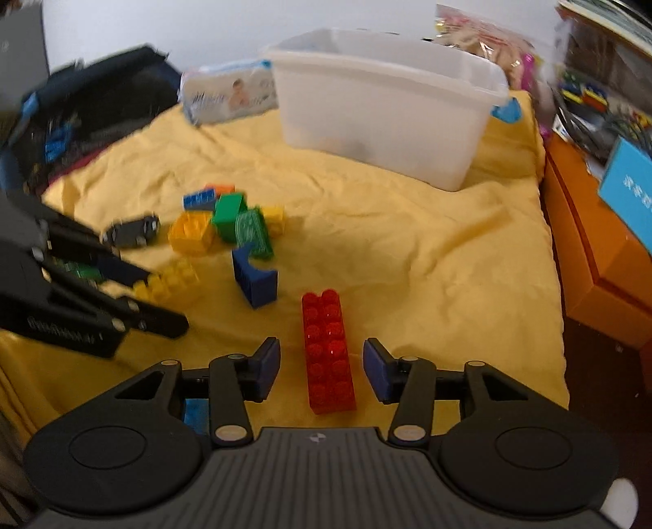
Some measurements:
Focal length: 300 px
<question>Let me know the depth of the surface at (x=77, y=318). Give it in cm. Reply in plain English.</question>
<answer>In this image, the depth of the surface at (x=77, y=318) is roughly 9.5 cm.</answer>
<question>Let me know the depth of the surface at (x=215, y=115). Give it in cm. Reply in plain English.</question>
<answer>In this image, the depth of the surface at (x=215, y=115) is roughly 40.6 cm.</answer>
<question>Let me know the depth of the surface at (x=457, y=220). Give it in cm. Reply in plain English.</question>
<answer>In this image, the depth of the surface at (x=457, y=220) is roughly 26.2 cm.</answer>
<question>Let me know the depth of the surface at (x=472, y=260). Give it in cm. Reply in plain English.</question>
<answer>In this image, the depth of the surface at (x=472, y=260) is roughly 23.2 cm.</answer>
